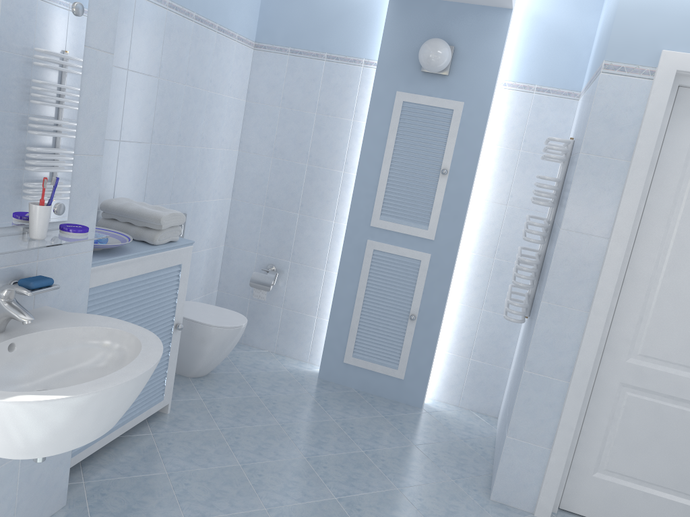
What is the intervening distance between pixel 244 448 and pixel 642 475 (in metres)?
1.87

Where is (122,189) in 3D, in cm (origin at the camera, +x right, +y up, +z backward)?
(-111, 34, -297)

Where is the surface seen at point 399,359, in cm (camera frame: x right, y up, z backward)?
(34, -63, -373)

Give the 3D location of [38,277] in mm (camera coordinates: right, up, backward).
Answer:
(-918, -58, -1792)

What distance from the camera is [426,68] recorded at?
3300 mm

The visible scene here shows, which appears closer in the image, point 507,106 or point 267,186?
point 507,106

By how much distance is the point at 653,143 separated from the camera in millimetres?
2447

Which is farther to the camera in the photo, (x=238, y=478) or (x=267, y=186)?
(x=267, y=186)

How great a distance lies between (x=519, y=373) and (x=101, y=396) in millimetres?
2045

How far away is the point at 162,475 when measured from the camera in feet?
8.42

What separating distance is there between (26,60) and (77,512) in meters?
1.62

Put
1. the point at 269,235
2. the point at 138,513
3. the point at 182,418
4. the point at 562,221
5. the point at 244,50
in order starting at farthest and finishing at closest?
the point at 269,235
the point at 244,50
the point at 182,418
the point at 562,221
the point at 138,513

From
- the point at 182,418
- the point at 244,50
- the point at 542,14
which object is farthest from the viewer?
the point at 244,50

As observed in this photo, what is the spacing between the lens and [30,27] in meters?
1.61

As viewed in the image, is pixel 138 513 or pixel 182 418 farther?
pixel 182 418

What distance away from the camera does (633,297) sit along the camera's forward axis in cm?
267

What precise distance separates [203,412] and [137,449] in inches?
19.5

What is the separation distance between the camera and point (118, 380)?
4.95 ft

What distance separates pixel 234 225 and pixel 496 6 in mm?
2163

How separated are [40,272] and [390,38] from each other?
2422 millimetres

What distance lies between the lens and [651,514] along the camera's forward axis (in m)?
2.77

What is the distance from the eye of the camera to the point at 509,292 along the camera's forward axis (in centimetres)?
312

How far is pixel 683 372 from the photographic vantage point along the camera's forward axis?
266 cm
